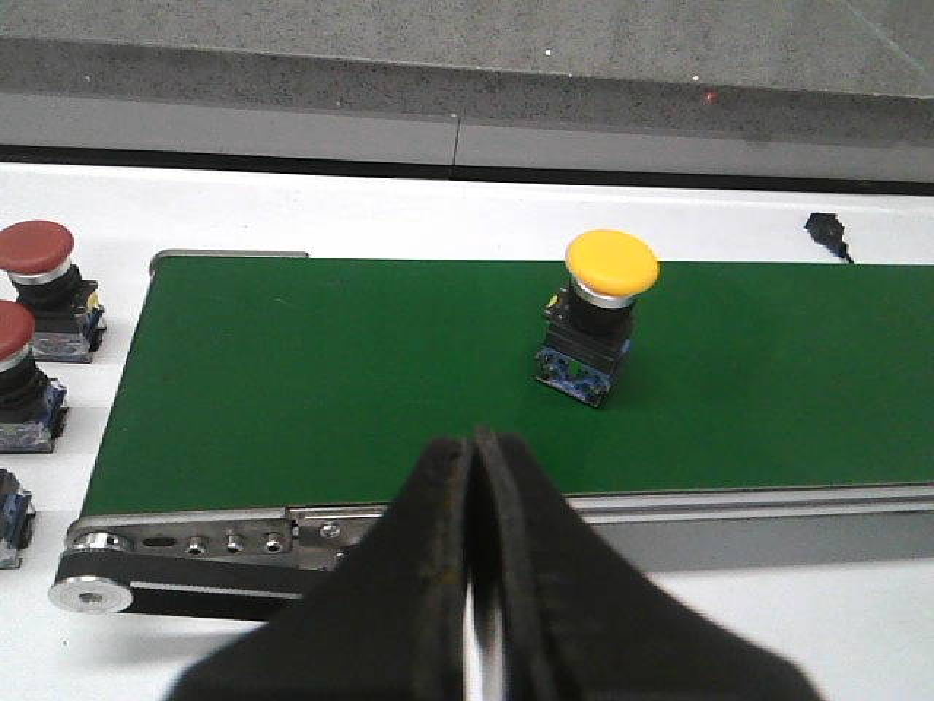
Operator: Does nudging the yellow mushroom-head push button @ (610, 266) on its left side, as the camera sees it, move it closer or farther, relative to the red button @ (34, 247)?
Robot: farther
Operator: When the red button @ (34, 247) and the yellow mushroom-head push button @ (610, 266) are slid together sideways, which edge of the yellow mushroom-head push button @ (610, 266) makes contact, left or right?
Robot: left
